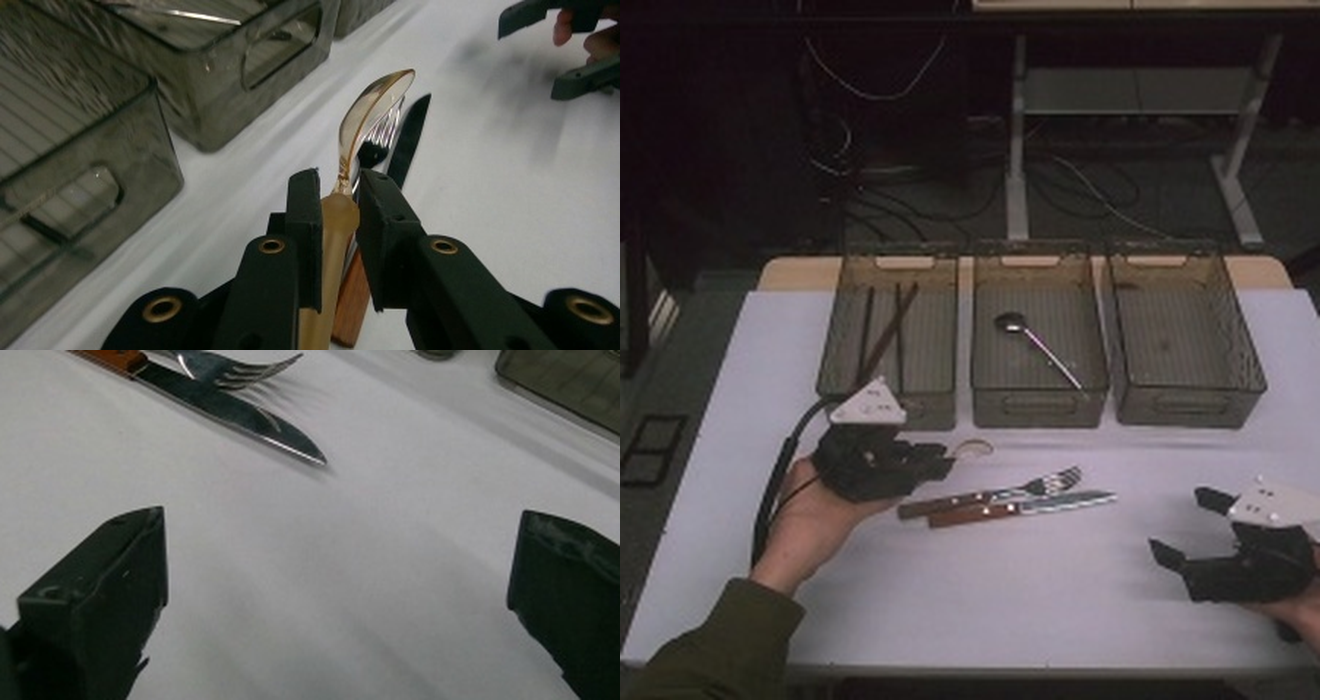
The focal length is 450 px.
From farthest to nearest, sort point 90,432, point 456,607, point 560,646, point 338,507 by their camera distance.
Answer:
point 90,432 → point 338,507 → point 456,607 → point 560,646

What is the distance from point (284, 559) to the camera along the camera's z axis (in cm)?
14.9

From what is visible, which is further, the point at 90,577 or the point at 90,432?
the point at 90,432

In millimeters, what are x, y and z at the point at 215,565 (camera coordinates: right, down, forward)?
(-31, 13, 148)

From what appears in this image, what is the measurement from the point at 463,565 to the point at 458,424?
0.230 feet

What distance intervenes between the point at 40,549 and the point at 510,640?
0.15 metres

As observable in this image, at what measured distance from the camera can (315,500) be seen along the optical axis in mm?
164

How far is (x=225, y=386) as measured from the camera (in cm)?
20.2

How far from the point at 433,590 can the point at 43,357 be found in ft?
0.72

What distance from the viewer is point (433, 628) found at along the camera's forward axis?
135 mm

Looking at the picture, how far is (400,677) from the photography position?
4.98 inches

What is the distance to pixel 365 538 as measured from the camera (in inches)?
6.07

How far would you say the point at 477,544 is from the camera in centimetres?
15.3

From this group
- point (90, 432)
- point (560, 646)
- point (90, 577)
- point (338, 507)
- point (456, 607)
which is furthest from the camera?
point (90, 432)

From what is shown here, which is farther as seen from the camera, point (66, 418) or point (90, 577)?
point (66, 418)

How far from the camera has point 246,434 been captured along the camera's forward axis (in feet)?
0.61

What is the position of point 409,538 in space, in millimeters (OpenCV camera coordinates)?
(33, 4, 154)

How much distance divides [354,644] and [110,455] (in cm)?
12.0

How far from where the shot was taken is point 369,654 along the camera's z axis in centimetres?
13.0

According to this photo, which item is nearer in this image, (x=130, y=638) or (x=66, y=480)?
(x=130, y=638)

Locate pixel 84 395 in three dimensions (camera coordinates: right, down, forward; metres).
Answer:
(-0.105, -0.060, 0.202)

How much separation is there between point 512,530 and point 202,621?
10.7 cm

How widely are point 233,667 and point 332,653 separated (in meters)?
0.03
